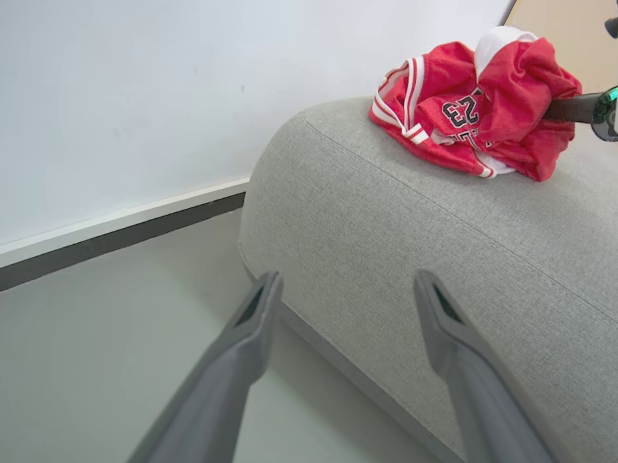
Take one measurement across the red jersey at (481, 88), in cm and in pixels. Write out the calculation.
Real span ≈ 13.4 cm
Edges: (458, 171), (499, 26)
Span in pixels = sqrt((499 - 458)^2 + (171 - 26)^2) = 151 px
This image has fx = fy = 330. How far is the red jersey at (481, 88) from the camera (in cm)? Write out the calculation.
Depth = focal length * real span / span in pixels = 330 * 13.4 / 151 = 29.3 cm
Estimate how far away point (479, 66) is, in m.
0.296
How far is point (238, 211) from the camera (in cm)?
69.3
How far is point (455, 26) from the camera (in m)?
0.998
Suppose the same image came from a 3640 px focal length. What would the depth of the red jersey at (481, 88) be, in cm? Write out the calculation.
Depth = focal length * real span / span in pixels = 3640 * 13.4 / 151 = 323.0 cm
